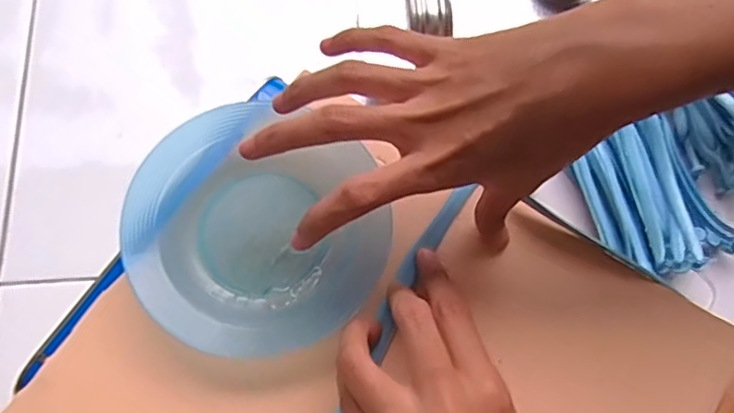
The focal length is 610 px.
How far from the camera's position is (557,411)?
0.990ft

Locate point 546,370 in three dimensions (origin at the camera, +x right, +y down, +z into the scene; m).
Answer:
(0.090, 0.083, 0.307)

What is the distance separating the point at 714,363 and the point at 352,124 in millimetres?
210

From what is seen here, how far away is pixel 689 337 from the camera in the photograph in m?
0.301

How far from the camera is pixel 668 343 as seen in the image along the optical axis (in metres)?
0.302

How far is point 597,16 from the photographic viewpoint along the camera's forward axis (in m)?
0.232

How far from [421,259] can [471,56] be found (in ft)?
0.352

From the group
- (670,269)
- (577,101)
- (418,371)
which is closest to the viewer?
(577,101)

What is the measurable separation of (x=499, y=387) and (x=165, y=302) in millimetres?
160

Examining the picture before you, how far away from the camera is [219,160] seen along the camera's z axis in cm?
32.2

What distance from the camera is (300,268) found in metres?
0.321

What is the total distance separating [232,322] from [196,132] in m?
0.099

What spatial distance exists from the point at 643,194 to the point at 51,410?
0.493 metres

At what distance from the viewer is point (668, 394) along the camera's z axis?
298 mm

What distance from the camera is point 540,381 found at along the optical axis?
30.6 centimetres

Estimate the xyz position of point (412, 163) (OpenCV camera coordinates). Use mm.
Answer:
(20, -18, 261)

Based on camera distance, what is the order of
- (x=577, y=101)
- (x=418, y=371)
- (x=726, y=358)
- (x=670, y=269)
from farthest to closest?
(x=670, y=269), (x=726, y=358), (x=418, y=371), (x=577, y=101)

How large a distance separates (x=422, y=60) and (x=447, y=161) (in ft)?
0.165

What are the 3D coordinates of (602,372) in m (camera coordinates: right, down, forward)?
(0.117, 0.083, 0.304)

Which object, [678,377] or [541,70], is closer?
[541,70]

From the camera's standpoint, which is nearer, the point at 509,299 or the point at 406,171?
the point at 406,171

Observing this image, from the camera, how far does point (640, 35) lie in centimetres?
22.4

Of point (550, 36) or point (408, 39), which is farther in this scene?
point (408, 39)
